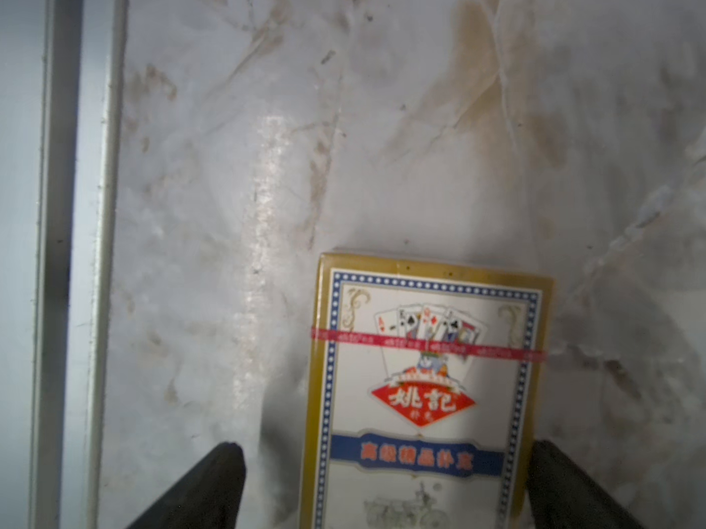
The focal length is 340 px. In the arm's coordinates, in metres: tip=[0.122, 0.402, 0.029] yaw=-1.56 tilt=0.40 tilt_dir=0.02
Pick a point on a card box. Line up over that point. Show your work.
Card box: at (425, 383)
Spot straight below the gripper: (388, 458)
Gap right in the picture ≈ 0.009 m
Gap up in the picture ≈ 0.024 m
Picture right, in the arm's axes = (cos(yaw), sin(yaw)) = (cos(-1.56), sin(-1.56)) = (0.011, -1.000)
Picture up, in the arm's axes = (-sin(yaw), cos(yaw)) = (1.000, 0.011)
Move = gap right · picture right + gap up · picture up = 0.009 · (0.011, -1.000) + 0.024 · (1.000, 0.011) = (0.024, -0.009) m
Goal = tip + move = (0.122, 0.402) + (0.024, -0.009) = (0.146, 0.393) m
Length of the move = √(0.024² + (-0.009)²) = 0.026 m
Already lined up (within 0.02 m)? 0.026 ≥ 0.02, so no
